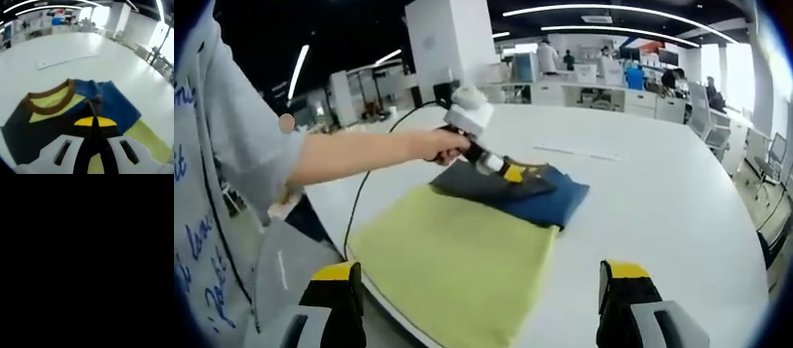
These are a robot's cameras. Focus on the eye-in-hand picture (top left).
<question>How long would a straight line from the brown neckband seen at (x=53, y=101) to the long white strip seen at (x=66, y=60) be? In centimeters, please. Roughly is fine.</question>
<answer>20 cm.</answer>
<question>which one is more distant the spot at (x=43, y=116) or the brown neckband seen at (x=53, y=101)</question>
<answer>The brown neckband seen at (x=53, y=101).</answer>
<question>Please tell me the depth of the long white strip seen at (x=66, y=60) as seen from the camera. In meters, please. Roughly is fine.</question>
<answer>0.30 m.</answer>
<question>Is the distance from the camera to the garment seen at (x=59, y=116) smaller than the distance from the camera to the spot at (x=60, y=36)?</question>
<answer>Yes.</answer>
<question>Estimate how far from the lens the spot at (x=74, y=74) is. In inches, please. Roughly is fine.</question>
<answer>10 in.</answer>
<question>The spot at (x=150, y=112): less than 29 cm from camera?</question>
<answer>Yes.</answer>
